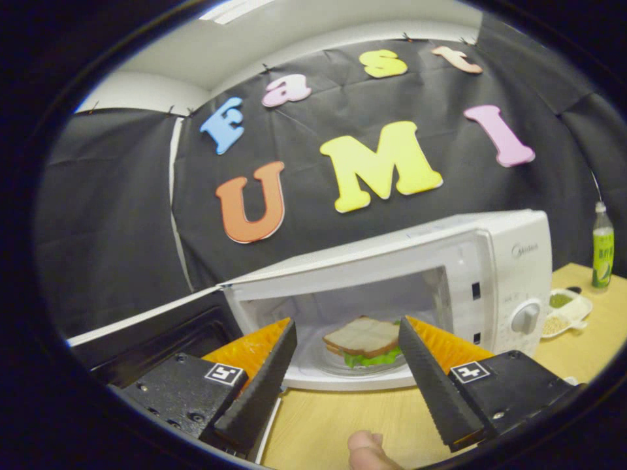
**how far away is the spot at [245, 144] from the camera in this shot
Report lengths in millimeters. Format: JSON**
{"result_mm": 734}

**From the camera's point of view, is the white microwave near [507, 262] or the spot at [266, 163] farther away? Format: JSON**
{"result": "spot at [266, 163]"}

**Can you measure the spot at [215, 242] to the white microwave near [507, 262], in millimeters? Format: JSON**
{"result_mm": 850}

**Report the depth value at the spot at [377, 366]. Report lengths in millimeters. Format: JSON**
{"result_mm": 255}

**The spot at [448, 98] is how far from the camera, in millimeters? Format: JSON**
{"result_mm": 470}

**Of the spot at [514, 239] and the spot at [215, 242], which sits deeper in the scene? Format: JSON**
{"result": "spot at [215, 242]"}

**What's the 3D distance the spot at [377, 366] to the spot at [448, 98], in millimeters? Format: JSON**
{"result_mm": 901}

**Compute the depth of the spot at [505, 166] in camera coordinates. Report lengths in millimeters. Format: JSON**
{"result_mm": 394}

